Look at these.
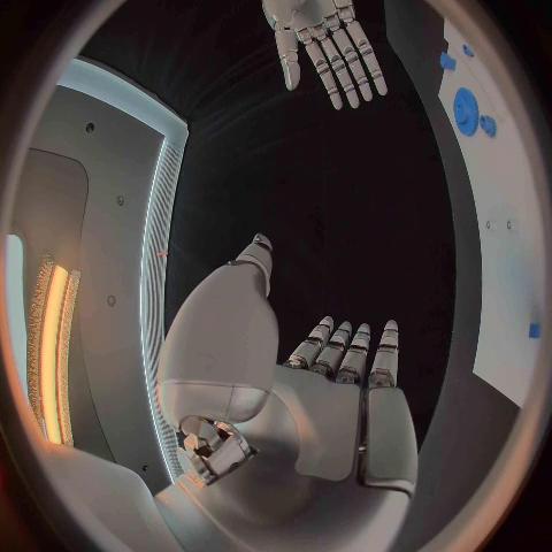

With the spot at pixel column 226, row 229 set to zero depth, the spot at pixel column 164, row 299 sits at 29 centimeters.
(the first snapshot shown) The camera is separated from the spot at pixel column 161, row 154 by 103 centimeters.
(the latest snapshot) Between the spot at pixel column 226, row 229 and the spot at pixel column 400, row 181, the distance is 87 centimeters.
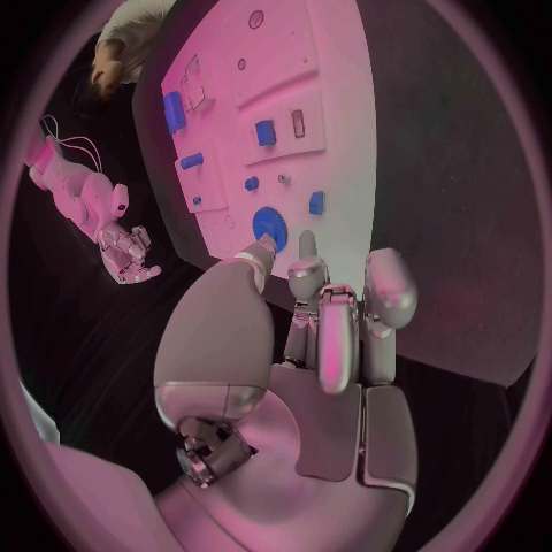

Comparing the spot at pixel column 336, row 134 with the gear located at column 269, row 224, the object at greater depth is the gear located at column 269, row 224.
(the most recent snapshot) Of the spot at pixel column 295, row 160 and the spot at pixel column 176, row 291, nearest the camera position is the spot at pixel column 295, row 160.
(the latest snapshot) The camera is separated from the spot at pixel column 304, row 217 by 21 centimeters.
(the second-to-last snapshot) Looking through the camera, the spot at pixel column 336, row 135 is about 59 centimeters away.
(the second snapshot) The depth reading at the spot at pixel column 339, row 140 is 14 centimeters.
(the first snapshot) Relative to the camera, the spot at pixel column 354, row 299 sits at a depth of 54 centimeters.
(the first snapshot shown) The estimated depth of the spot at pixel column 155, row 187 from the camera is 103 centimeters.
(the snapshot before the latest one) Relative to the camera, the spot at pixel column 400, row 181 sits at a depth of 47 centimeters.
